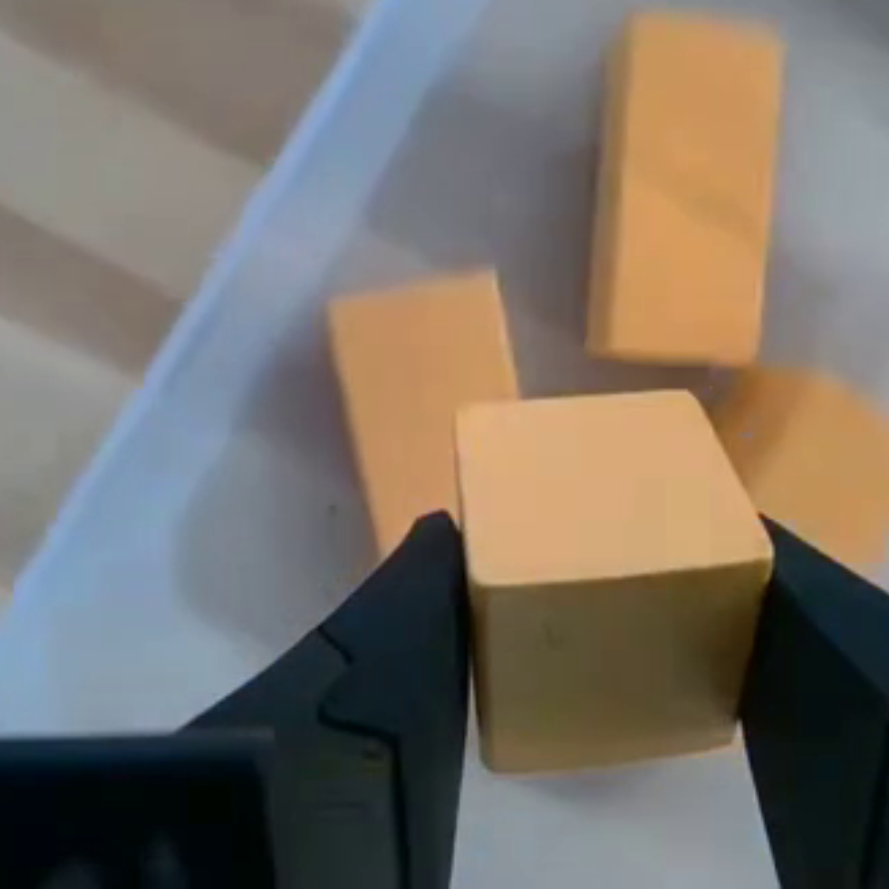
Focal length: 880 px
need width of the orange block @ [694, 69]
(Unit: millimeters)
Just about 32 mm.
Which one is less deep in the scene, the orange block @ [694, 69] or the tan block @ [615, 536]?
That would be the tan block.
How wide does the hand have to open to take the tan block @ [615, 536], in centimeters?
About 2.9 cm, judging by the image.
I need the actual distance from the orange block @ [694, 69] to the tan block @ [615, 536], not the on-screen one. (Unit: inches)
Close to 4.1 in.
